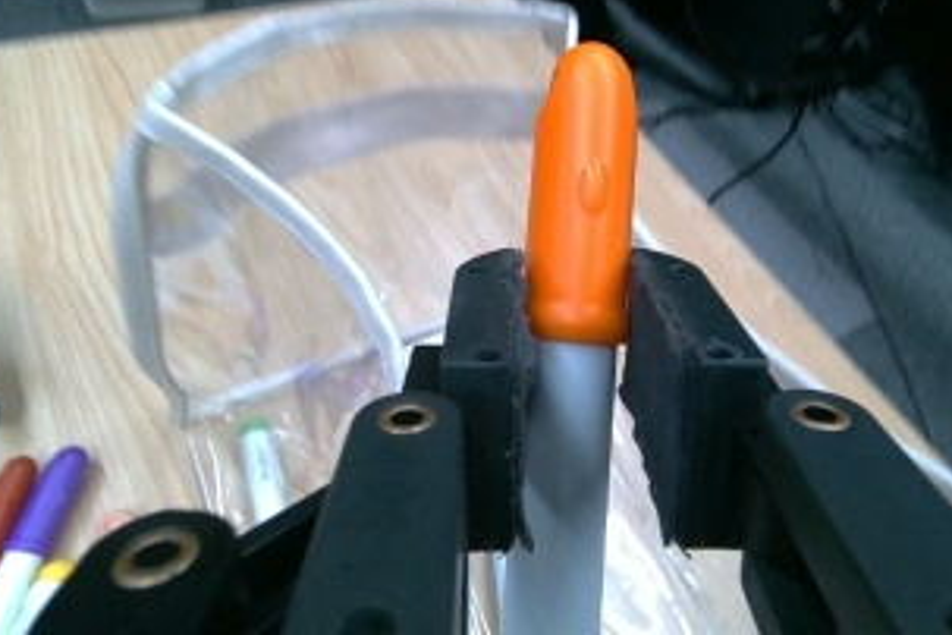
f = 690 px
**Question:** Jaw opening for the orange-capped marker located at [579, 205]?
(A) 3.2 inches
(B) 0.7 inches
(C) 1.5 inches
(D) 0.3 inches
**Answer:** B

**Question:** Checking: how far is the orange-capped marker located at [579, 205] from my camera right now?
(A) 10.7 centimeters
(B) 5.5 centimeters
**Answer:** A

